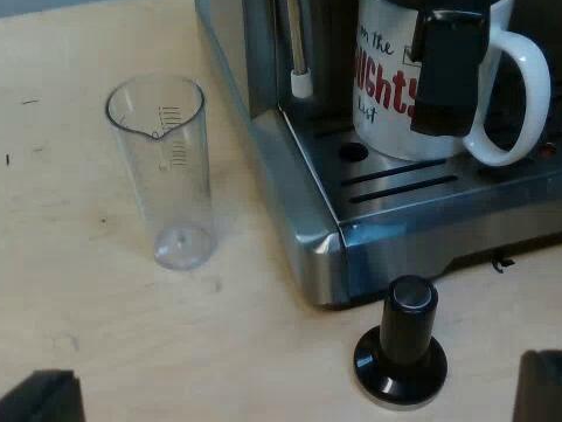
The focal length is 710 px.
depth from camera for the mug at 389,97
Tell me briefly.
Looks like 39.7 cm.
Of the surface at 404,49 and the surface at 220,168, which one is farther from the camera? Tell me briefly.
My answer is the surface at 220,168.
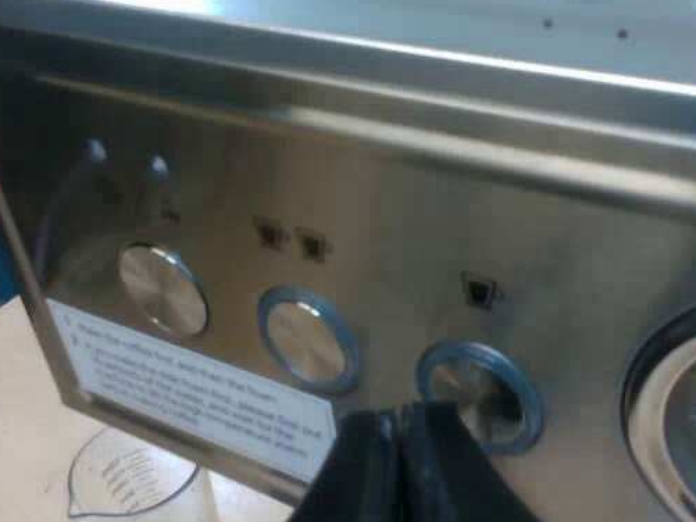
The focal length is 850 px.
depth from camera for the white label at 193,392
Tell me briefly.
Looks like 16.4 cm.
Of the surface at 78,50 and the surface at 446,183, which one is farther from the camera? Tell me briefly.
My answer is the surface at 78,50.
